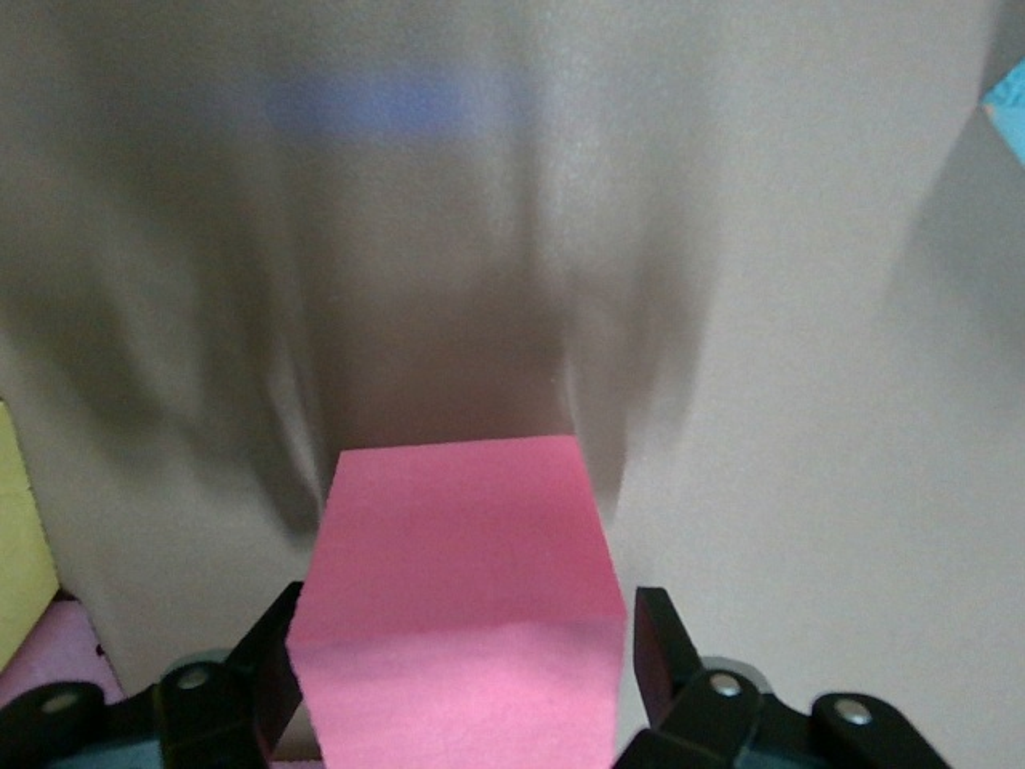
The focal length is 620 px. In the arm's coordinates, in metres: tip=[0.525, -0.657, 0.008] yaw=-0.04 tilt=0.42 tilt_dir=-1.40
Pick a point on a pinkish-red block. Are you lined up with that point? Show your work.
Pinkish-red block: pixel (457, 632)
Going straight down, the gripper lands at: (476, 580)
Error right in the picture ~ -0.003 m
Error up in the picture ~ 0.046 m (measured parallel to the ground, though from here the point appears below the landing spot)
Picture right, in the arm's axes = (cos(yaw), sin(yaw)) = (cos(-0.04), sin(-0.04)) = (0.999, -0.040)
Picture up, in the arm's axes = (-sin(yaw), cos(yaw)) = (0.040, 0.999)
Move = error right * picture right + error up * picture up = -0.003 * (0.999, -0.040) + 0.046 * (0.040, 0.999) = (-0.001, 0.046) m
Goal = tip + move = (0.525, -0.657) + (-0.001, 0.046) = (0.524, -0.611) m
Length of the move = sqrt((-0.001)**2 + 0.046**2) = 0.046 m
Lined up (within 0.02 m)? 0.046 >= 0.02, so no
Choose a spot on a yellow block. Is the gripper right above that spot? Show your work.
Yellow block: pixel (26, 561)
Going straight down, the gripper lands at: (476, 580)
Error right in the picture ~ -0.110 m
Error up in the picture ~ 0.025 m
Picture right, in the arm's axes = (cos(yaw), sin(yaw)) = (cos(-0.04), sin(-0.04)) = (0.999, -0.040)
Picture up, in the arm's axes = (-sin(yaw), cos(yaw)) = (0.040, 0.999)
Move = error right * picture right + error up * picture up = -0.110 * (0.999, -0.040) + 0.025 * (0.040, 0.999) = (-0.109, 0.029) m
Goal = tip + move = (0.525, -0.657) + (-0.109, 0.029) = (0.416, -0.628) m
Length of the move = sqrt((-0.109)**2 + 0.029**2) = 0.113 m
Lined up (within 0.02 m)? 0.113 >= 0.02, so no
